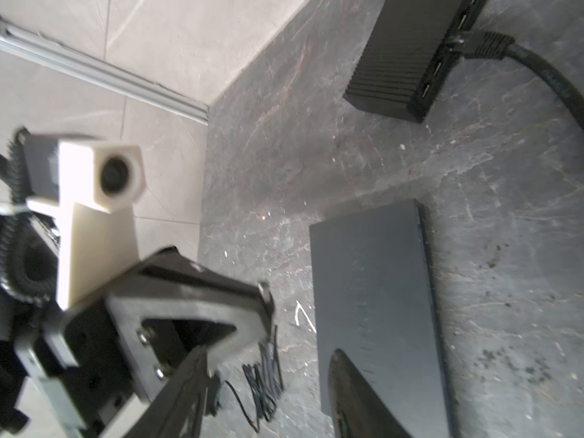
Of pixel [460, 60] and pixel [104, 315], the one in front from the camera's view is pixel [104, 315].
Of pixel [156, 388] and pixel [70, 380], the one in front from the camera's view is pixel [70, 380].
Of pixel [94, 141] and pixel [204, 29], the one in front from the camera's view is pixel [94, 141].
Measured in 3D, the distance from pixel [104, 315] to pixel [460, 60] is eleven inches.
Judging by eye, pixel [260, 186] is fifteen inches from the camera.
